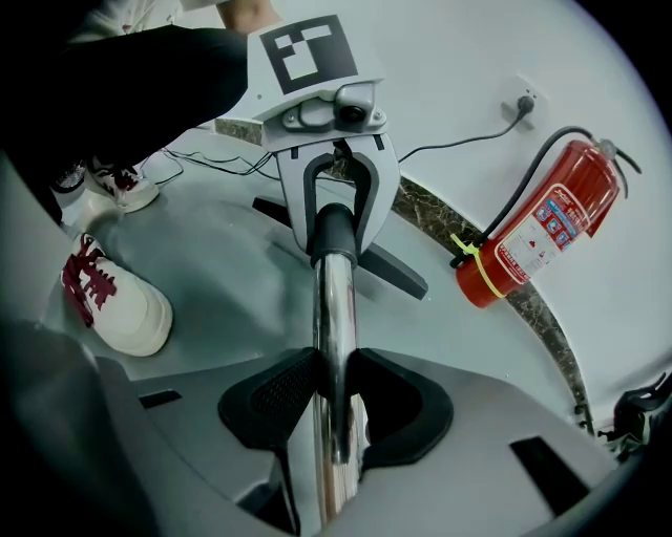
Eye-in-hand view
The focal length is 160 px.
Comparing the spot at x=375, y=355 with the collar at x=335, y=236, the nearer to the camera is the spot at x=375, y=355.
Compared with the spot at x=224, y=251, the spot at x=403, y=181 is farther from the lens by 13.5 centimetres.
In camera coordinates, the bare chrome tube at x=336, y=336 has a depth of 10.5 centimetres.
Of the spot at x=269, y=171 and the spot at x=475, y=269, the one sitting further away is the spot at x=269, y=171.
The depth at the spot at x=464, y=237 is 36.2 centimetres.
